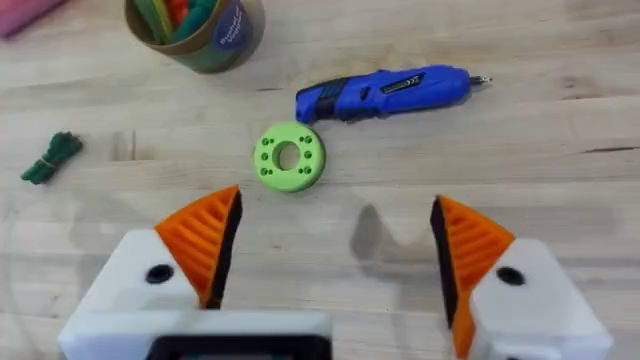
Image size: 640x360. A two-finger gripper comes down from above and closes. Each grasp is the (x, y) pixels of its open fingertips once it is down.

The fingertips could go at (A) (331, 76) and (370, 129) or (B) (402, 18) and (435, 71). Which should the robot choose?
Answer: A

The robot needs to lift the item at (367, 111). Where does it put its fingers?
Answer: [[329, 78], [357, 129]]

